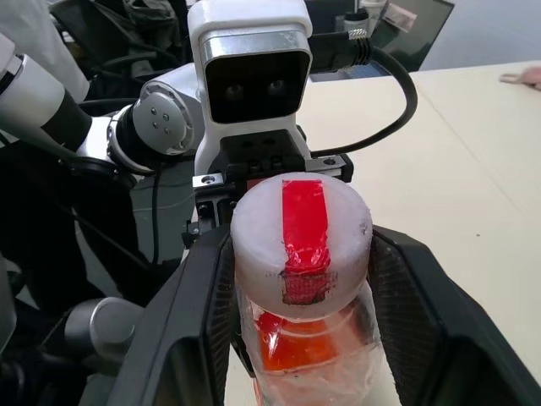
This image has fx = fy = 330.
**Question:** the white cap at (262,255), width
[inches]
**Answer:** 1.3 inches

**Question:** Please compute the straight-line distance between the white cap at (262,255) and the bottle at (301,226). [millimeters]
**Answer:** 12 millimeters

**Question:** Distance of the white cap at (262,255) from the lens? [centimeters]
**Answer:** 8.0 centimeters

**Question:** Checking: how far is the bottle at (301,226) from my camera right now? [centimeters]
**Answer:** 8.4 centimeters

